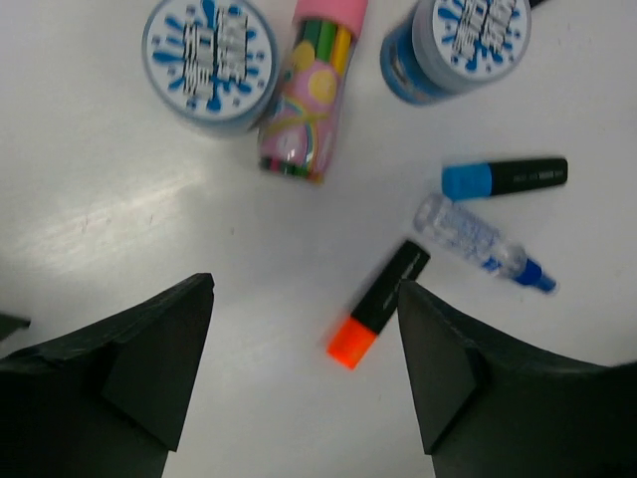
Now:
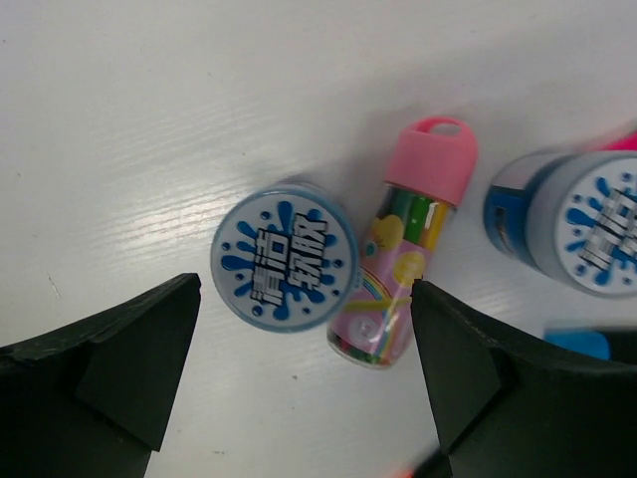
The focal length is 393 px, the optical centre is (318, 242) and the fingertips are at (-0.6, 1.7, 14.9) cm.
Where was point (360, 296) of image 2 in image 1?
[284, 115]
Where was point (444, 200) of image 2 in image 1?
[346, 26]
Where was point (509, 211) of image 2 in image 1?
[398, 41]
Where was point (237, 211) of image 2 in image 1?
[164, 6]
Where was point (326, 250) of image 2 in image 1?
[249, 45]
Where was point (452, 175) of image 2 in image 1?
[350, 4]
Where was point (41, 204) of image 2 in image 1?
out of view
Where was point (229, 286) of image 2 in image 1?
[162, 82]
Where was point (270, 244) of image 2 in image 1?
[197, 40]
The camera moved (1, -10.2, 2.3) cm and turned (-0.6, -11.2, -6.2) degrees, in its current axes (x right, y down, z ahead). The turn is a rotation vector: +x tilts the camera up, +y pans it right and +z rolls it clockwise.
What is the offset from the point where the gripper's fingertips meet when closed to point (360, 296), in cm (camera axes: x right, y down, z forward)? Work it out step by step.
Match in image 1: (284, 115)
Lens distortion: small
Corrected for the turn = (284, 115) rotated by (0.6, 11.2, 6.2) degrees = (375, 111)
Parallax in y = 111 − 296 = -185 px
Pixels from centre = 111 − 242 = -131 px
Depth = (focal length × move down − pixels from centre × move ahead) ÷ parallax = (393 × (-10.2) − (-131) × 2.3) ÷ (-185) = (-4008.6 − (-301.3)) ÷ (-185) = -3707.3 ÷ (-185) = 20.0 cm
Right of the camera = (x − centre x) × depth ÷ focal length = (360 − 318) × 20.0 ÷ 393 = 2.1 cm
Down from the camera = (y − centre y) × depth ÷ focal length = (296 − 242) × 20.0 ÷ 393 = 2.7 cm
Offset = (right, down, depth) − fingertips = (2.1, 2.7, 20.0) − (-0.6, 1.7, 14.9) = (2.7, 1.0, 5.1) cm
If I closed now, would that point be between the fingertips? no
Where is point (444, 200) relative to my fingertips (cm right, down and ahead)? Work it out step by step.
Match in image 1: (346, 26)
Lens distortion: small
Corrected for the turn = (346, 26) rotated by (0.6, 11.2, 6.2) degrees = (451, 21)
Parallax in y = 21 − 200 = -179 px
Pixels from centre = 21 − 242 = -221 px
Depth = (focal length × move down − pixels from centre × move ahead) ÷ parallax = (393 × (-10.2) − (-221) × 2.3) ÷ (-179) = (-4008.6 − (-508.3)) ÷ (-179) = -3500.3 ÷ (-179) = 19.6 cm
Right of the camera = (x − centre x) × depth ÷ focal length = (444 − 318) × 19.6 ÷ 393 = 6.3 cm
Down from the camera = (y − centre y) × depth ÷ focal length = (200 − 242) × 19.6 ÷ 393 = -2.1 cm
Offset = (right, down, depth) − fingertips = (6.3, -2.1, 19.6) − (-0.6, 1.7, 14.9) = (6.9, -3.8, 4.7) cm
If I closed now, would that point be between the fingertips? no
